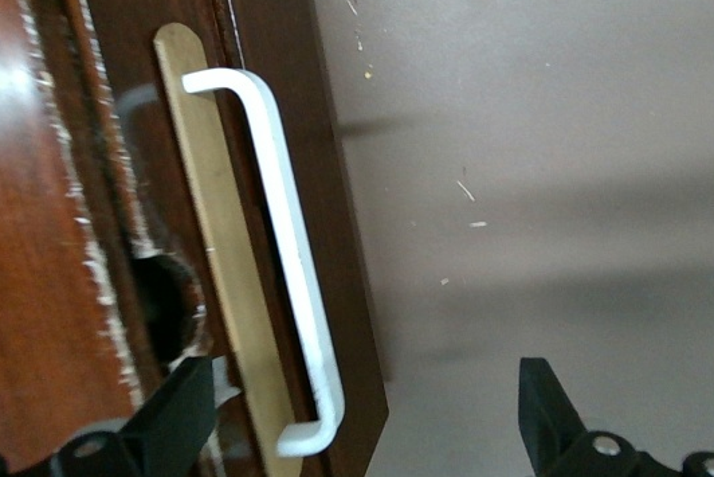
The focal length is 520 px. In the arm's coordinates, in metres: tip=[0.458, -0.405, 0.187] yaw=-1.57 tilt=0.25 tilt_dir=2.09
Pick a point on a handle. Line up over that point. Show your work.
Handle: at (302, 440)
Spot straight below the gripper: (448, 206)
Error right in the picture ≈ -0.039 m
Error up in the picture ≈ -0.057 m
Picture right, in the arm's axes = (cos(yaw), sin(yaw)) = (cos(-1.57), sin(-1.57)) = (0.001, -1.000)
Picture up, in the arm's axes = (-sin(yaw), cos(yaw)) = (1.000, 0.001)
Move = error right × picture right + error up × picture up = -0.039 × (0.001, -1.000) + (-0.057) × (1.000, 0.001) = (-0.057, 0.039) m
New position = tip + move = (0.458, -0.405) + (-0.057, 0.039) = (0.401, -0.366) m
Distance to move = √((-0.057)² + 0.039²) = 0.069 m
Lined up already (within 0.02 m)? 0.069 ≥ 0.02, so no
